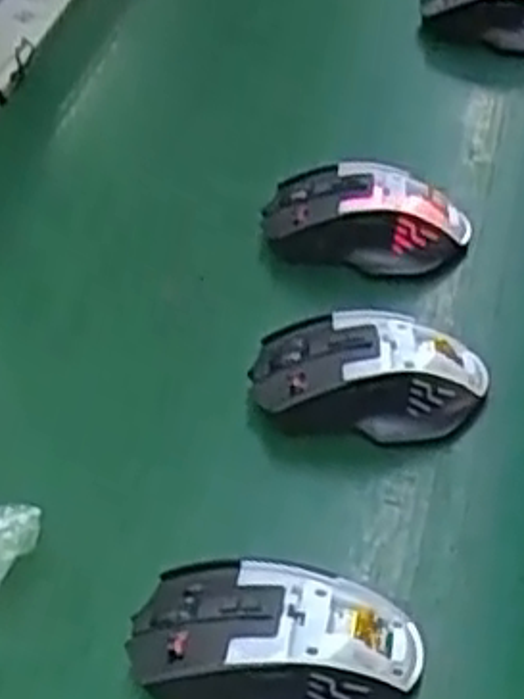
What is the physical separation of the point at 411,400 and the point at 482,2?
15.71 inches

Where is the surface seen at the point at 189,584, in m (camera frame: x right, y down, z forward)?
(-0.031, 0.098, 0.472)

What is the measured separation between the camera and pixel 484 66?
85.9cm

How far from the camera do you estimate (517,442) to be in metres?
0.553

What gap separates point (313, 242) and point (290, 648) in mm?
290

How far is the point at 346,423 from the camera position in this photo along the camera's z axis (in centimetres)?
55.6

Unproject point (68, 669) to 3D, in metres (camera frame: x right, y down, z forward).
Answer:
(-0.080, 0.132, 0.466)

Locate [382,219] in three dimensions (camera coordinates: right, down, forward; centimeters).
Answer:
(6.8, -7.1, 64.8)

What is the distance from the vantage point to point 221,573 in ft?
1.539

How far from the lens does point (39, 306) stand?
3.126ft

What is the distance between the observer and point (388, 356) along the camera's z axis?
1.816 ft

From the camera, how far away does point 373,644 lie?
17.56 inches

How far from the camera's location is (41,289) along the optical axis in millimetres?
944

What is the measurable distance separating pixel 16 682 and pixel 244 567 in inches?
4.17

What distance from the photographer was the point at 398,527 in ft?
1.703
